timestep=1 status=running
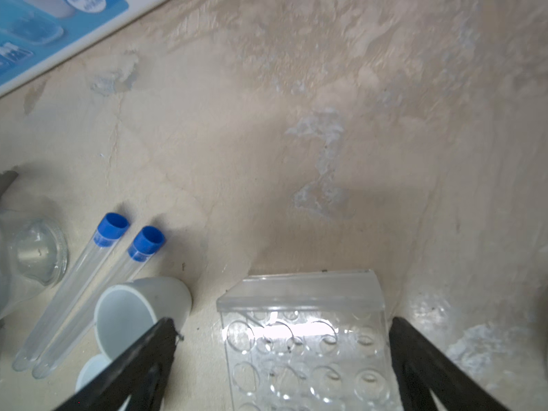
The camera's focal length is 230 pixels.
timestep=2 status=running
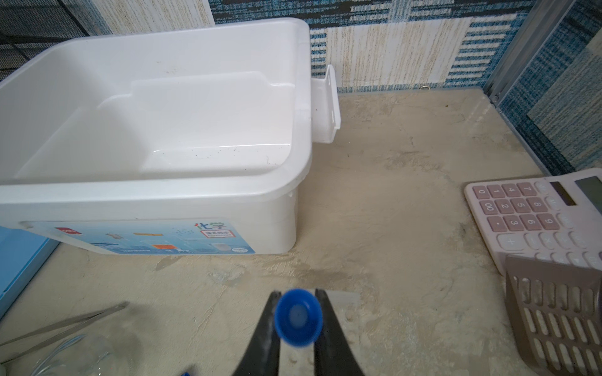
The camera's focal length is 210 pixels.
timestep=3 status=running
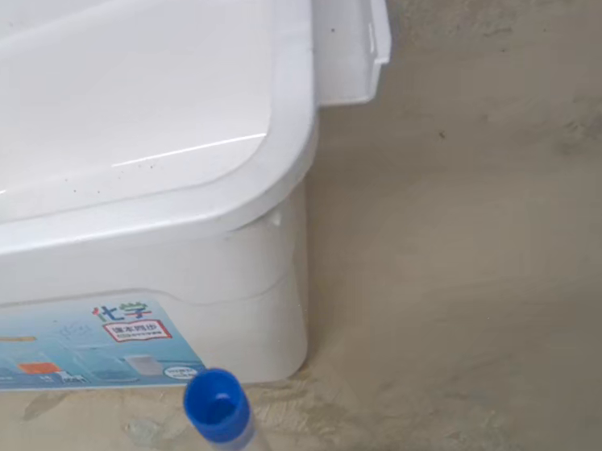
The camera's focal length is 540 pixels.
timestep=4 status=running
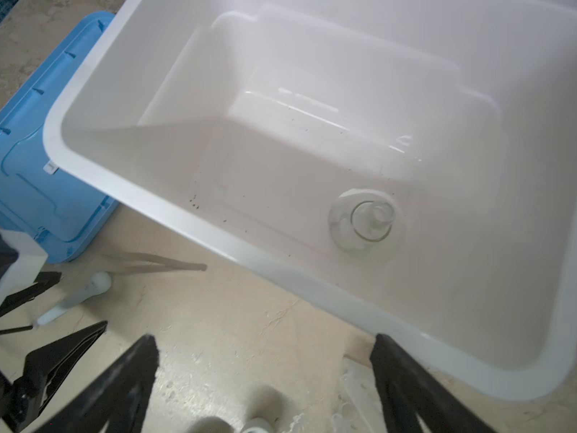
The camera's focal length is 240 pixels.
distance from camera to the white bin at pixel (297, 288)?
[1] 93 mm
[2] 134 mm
[2] 134 mm

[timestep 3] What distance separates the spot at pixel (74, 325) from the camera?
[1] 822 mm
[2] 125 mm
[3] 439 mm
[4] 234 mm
[4] 234 mm

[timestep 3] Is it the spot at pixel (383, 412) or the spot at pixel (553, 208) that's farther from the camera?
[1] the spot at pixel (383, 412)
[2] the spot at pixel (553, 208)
[2] the spot at pixel (553, 208)

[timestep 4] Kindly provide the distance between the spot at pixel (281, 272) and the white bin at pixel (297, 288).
12 mm

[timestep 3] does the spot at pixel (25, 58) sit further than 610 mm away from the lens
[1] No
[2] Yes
[1] No

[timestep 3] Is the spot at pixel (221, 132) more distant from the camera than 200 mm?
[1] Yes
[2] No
[1] Yes

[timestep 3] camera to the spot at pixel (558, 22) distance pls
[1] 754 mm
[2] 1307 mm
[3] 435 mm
[3] 435 mm

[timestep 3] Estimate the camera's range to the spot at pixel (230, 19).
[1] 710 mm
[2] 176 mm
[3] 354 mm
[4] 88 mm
[3] 354 mm

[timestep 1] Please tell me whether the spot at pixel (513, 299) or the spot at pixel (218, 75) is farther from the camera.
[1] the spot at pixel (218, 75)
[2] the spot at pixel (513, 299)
[1] the spot at pixel (218, 75)

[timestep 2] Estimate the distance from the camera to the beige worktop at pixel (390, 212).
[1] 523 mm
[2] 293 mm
[2] 293 mm

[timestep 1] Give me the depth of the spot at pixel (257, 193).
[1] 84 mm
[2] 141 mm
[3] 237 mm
[2] 141 mm

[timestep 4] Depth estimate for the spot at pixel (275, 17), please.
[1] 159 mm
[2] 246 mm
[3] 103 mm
[2] 246 mm

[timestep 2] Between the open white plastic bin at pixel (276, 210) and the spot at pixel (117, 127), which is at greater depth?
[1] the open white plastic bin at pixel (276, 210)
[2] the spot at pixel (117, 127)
[2] the spot at pixel (117, 127)

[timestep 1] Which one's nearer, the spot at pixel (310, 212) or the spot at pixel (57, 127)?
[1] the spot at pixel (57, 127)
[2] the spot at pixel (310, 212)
[2] the spot at pixel (310, 212)

